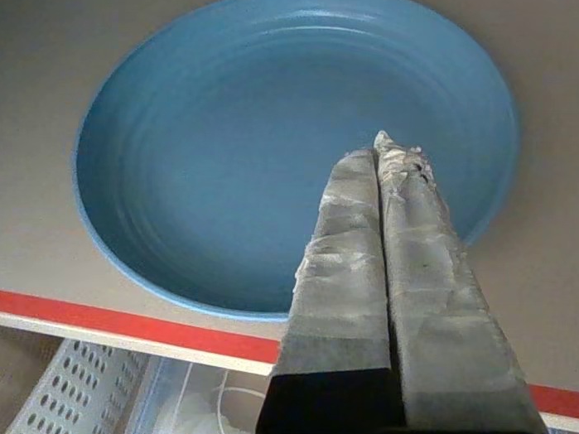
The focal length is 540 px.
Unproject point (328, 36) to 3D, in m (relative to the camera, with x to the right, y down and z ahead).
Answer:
(0.023, -0.107, 0.307)

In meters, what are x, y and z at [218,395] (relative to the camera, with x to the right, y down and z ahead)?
(-0.057, 0.145, 0.444)

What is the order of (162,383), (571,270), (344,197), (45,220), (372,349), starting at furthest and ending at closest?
(162,383) > (45,220) > (571,270) > (344,197) > (372,349)

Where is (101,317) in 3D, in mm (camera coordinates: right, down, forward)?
(-79, 42, 234)

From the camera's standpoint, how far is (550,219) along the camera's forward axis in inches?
8.94

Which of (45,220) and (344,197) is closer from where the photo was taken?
(344,197)

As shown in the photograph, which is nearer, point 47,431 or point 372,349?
point 372,349

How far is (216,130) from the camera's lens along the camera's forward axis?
28.5cm

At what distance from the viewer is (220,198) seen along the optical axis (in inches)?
10.29

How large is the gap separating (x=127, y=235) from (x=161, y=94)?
0.303ft

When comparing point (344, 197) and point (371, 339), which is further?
point (344, 197)

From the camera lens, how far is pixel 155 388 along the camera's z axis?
16.78 inches

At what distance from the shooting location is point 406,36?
0.29 meters

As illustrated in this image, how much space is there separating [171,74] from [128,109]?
3.4 centimetres

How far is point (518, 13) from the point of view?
30.6 centimetres

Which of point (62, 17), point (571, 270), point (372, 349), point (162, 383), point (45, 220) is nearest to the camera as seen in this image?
point (372, 349)

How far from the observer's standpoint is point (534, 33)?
0.29 meters

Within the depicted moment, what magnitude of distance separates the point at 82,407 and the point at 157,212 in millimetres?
336

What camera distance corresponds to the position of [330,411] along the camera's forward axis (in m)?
0.07

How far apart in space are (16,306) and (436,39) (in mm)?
243

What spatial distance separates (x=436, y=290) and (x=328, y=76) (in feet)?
0.75

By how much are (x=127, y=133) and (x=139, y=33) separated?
10.0cm

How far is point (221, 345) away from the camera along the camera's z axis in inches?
8.64
